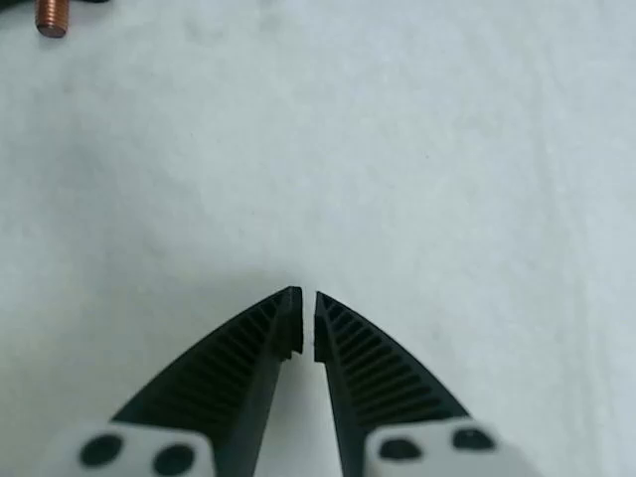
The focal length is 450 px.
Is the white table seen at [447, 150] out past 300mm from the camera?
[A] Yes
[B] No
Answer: B
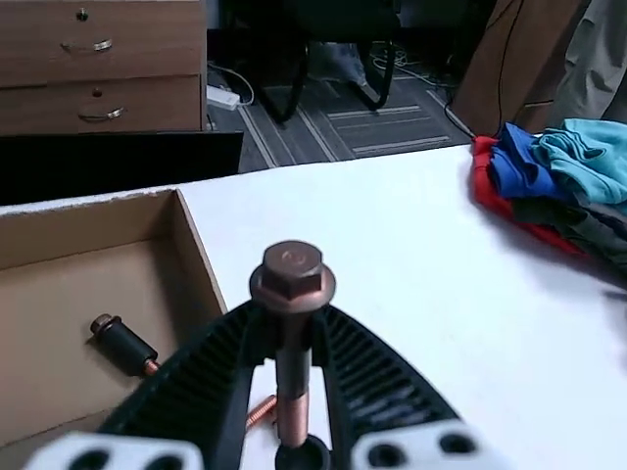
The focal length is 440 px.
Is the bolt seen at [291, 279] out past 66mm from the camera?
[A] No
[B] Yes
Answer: B
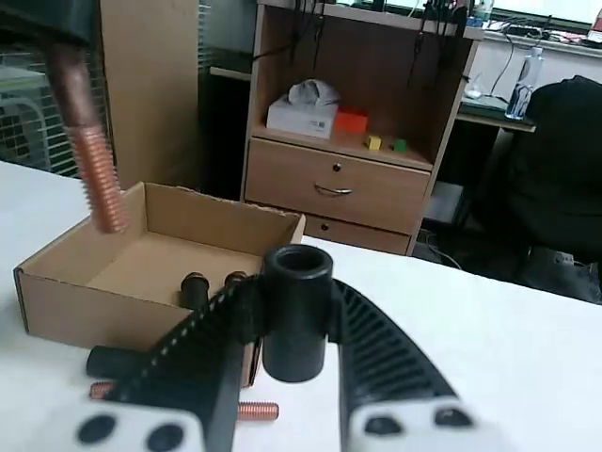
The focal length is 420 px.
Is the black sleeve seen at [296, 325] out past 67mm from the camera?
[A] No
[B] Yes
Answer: B
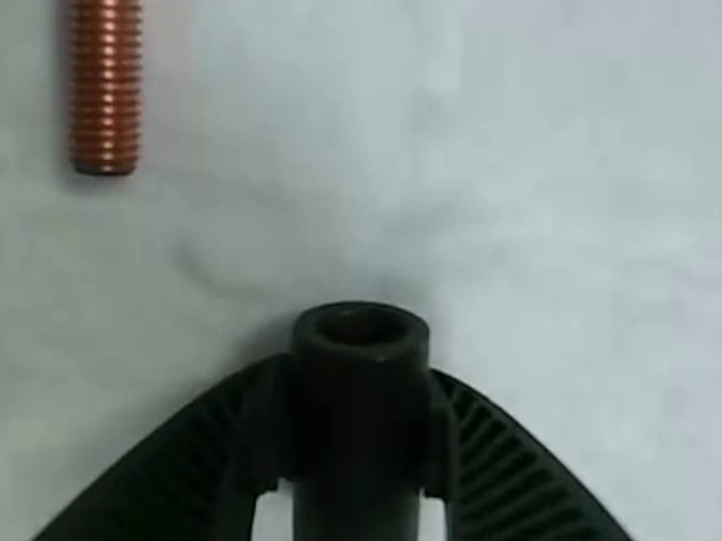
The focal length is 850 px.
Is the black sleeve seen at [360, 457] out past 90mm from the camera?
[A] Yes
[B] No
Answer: A
